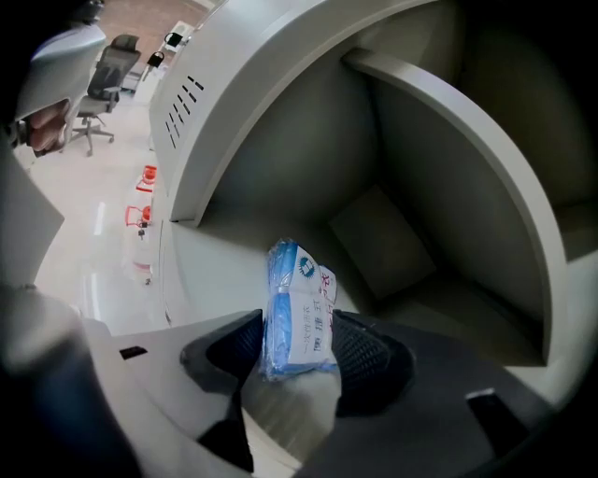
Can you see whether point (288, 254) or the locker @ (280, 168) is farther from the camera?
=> The locker @ (280, 168).
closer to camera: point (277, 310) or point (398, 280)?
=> Point (277, 310).
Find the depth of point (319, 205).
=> Approximately 29.3 cm.
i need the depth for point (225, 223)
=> Approximately 14.3 cm.
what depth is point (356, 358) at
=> Approximately 6.2 cm.
